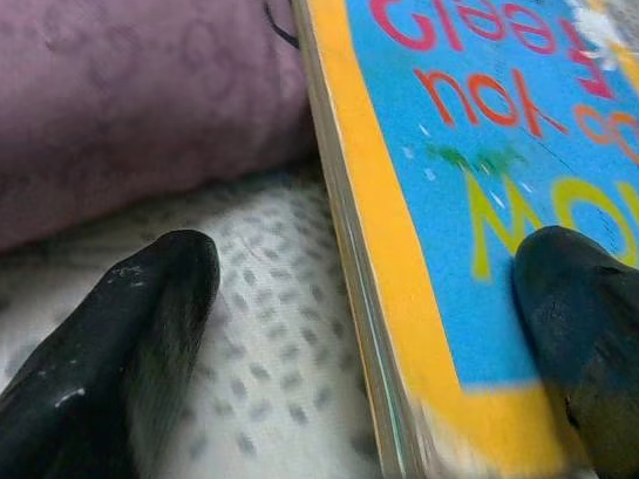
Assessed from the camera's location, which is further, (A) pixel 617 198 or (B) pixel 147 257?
(A) pixel 617 198

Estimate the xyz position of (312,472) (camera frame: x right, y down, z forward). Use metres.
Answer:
(-0.001, 0.045, 0.093)

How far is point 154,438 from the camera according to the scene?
2.86 inches

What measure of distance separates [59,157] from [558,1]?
0.21 meters

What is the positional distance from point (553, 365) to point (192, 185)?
8.9 centimetres

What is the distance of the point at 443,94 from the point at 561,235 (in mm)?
59

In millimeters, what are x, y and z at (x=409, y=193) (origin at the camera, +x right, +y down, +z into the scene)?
(20, -10, 105)

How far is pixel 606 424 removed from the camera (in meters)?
0.07

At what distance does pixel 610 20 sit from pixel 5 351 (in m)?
0.27

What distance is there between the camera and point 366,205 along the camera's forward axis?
0.322 ft

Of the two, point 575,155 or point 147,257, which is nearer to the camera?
point 147,257

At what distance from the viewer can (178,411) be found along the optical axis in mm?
90

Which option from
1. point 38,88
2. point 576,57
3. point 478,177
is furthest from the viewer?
point 576,57

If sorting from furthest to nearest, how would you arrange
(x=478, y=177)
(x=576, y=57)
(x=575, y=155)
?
(x=576, y=57)
(x=575, y=155)
(x=478, y=177)

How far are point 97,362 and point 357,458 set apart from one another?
0.191 feet

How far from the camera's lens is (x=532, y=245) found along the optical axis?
0.09 meters

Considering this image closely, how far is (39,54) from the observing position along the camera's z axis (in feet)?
0.25

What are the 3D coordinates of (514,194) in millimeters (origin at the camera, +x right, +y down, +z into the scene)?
(50, -11, 119)

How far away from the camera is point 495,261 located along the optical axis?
104 millimetres

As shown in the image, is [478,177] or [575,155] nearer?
[478,177]

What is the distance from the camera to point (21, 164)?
0.08 meters

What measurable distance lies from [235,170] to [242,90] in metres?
0.02

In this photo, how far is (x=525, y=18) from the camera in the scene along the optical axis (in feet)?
0.59
